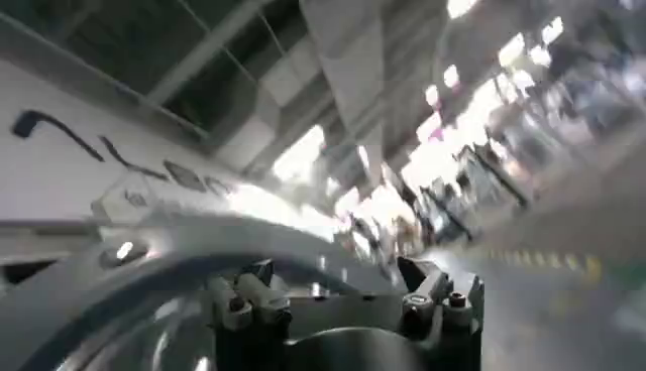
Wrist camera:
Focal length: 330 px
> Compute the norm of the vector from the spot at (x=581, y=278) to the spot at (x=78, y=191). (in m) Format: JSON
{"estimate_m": 2.66}
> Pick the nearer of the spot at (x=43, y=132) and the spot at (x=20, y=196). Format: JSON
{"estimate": "spot at (x=20, y=196)"}
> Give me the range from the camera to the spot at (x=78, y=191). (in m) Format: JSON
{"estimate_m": 2.01}
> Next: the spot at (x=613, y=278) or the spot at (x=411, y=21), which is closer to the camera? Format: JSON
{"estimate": "spot at (x=613, y=278)"}
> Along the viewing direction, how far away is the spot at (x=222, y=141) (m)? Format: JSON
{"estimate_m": 5.19}
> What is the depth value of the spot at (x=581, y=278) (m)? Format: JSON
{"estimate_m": 1.36}
